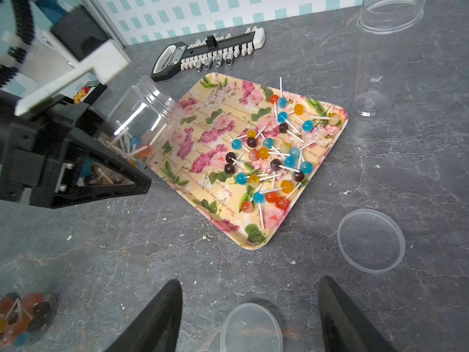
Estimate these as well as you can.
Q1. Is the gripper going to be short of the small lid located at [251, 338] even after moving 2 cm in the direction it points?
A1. Yes.

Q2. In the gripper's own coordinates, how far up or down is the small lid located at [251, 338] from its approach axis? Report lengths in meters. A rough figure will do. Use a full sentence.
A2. For the arm to point straight at the small lid located at [251, 338], its up/down shift in the tool frame is 0.12 m down.

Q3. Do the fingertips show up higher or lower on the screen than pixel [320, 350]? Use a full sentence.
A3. In the shot, the fingertips appear higher than pixel [320, 350].

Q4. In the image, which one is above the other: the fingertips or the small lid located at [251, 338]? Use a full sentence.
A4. In the image, the fingertips are above the small lid located at [251, 338].

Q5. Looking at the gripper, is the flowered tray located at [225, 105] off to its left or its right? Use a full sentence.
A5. Relative to the end effector, the flowered tray located at [225, 105] falls on the left.

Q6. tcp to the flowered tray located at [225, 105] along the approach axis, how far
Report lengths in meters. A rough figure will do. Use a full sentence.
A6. The fingertips would draw even with the flowered tray located at [225, 105] after a forward move of 0.32 m.

